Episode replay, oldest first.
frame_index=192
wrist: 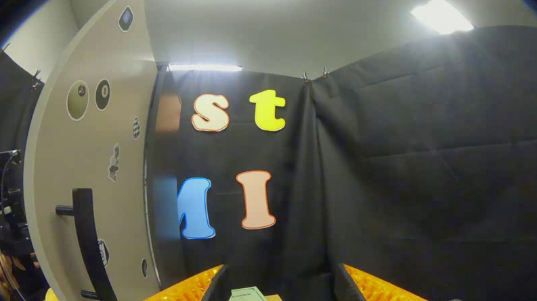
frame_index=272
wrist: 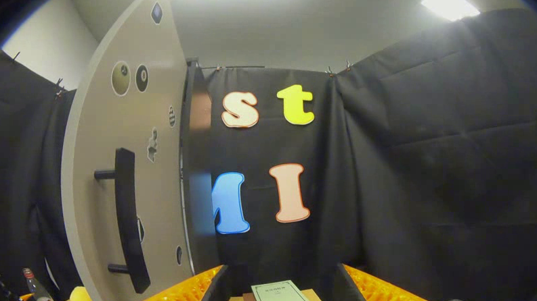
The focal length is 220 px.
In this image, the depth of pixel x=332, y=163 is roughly 39 inches.
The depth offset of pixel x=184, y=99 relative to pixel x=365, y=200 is -14 inches.
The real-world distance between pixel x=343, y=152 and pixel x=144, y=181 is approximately 35 inches.
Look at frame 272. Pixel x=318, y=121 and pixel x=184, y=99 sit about 30 inches from each other.
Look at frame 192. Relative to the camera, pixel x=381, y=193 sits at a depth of 27 inches.
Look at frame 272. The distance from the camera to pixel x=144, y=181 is 10 inches.
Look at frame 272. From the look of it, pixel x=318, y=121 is 42 inches from the camera.
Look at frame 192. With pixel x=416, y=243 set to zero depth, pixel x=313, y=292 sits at 10 inches.
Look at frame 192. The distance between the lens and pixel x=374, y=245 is 25 inches.
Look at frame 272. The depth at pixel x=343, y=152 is 38 inches.
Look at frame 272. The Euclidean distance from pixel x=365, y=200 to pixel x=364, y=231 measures 6 inches.
